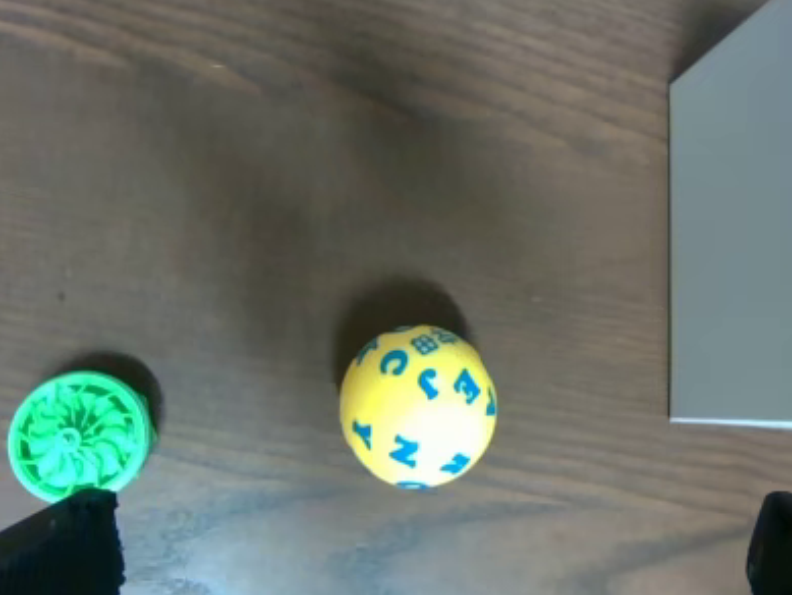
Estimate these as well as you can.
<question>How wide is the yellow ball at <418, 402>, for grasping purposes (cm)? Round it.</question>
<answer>6 centimetres</answer>
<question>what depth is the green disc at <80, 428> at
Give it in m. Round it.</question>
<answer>0.26 metres</answer>
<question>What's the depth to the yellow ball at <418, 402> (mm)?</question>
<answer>250 millimetres</answer>
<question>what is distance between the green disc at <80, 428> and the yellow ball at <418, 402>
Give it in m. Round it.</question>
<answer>0.13 metres</answer>
